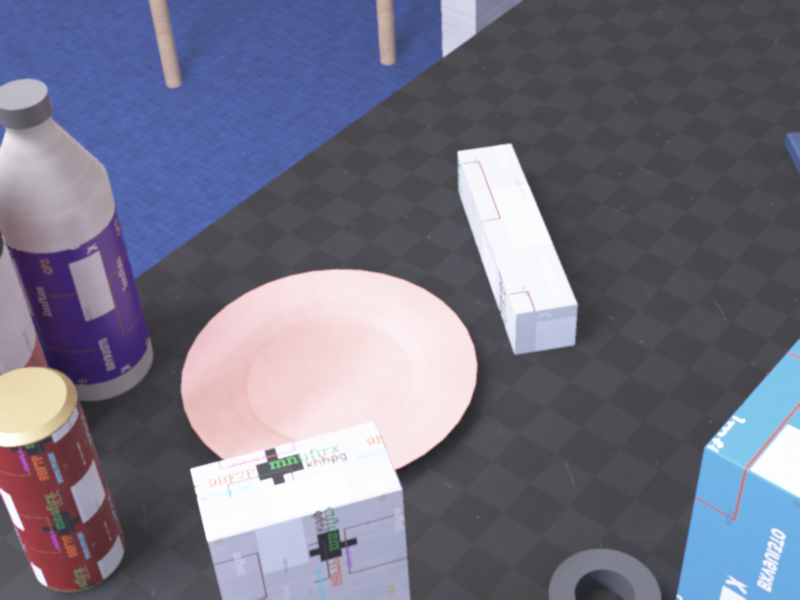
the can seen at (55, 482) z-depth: 0.64 m
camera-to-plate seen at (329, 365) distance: 0.82 m
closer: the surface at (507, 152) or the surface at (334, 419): the surface at (334, 419)
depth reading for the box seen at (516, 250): 0.84 m
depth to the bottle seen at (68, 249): 0.73 m
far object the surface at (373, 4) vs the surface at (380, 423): the surface at (373, 4)
